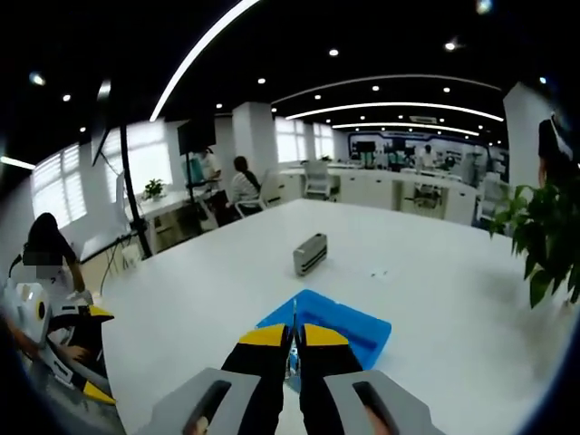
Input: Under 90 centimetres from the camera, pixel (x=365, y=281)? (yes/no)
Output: Yes.
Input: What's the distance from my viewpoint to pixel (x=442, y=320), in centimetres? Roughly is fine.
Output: About 25 centimetres.
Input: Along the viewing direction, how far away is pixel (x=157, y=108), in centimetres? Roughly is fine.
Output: Roughly 238 centimetres.
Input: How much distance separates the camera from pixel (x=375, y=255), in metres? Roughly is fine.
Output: Around 0.50 metres.
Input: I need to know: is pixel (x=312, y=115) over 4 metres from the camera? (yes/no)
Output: Yes.
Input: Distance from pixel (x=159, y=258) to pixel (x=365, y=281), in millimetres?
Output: I get 679 millimetres.
